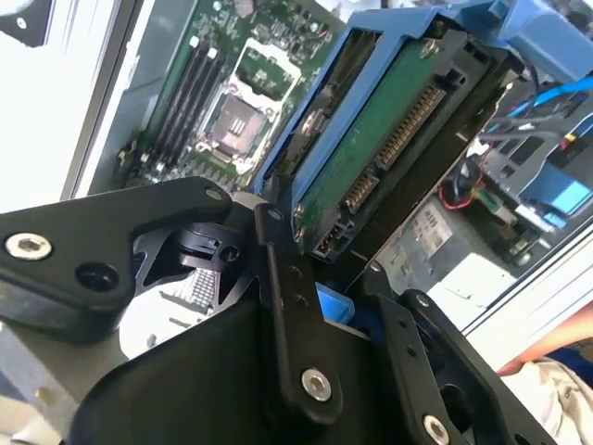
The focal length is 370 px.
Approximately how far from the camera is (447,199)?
390 mm

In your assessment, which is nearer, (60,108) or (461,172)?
(461,172)

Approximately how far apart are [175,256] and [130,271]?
0.030m

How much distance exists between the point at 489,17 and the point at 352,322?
0.294 ft

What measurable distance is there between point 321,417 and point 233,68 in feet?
1.334

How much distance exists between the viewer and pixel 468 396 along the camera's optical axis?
92mm

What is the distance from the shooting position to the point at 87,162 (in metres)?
0.311

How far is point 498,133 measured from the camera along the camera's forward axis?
37.5cm

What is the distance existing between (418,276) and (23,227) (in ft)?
1.249

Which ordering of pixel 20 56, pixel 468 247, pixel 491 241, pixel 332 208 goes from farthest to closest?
1. pixel 20 56
2. pixel 491 241
3. pixel 468 247
4. pixel 332 208

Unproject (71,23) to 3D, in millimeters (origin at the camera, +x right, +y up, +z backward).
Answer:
(-257, 227, -417)

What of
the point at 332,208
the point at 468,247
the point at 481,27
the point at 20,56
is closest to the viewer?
the point at 481,27

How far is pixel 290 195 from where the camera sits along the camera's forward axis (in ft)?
0.450

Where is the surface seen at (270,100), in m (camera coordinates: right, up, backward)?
(-0.029, 0.138, -0.420)

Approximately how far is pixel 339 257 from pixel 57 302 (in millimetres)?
78

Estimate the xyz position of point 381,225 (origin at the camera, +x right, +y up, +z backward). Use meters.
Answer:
(0.026, -0.001, -0.111)

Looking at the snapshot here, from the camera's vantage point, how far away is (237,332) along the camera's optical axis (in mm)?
77

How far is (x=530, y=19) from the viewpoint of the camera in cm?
7.6

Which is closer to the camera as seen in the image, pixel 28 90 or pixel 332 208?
pixel 332 208

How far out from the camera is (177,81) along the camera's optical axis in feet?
1.361

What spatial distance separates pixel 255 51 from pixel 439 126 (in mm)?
350

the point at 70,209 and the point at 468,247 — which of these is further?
the point at 468,247

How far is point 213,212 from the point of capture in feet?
0.334
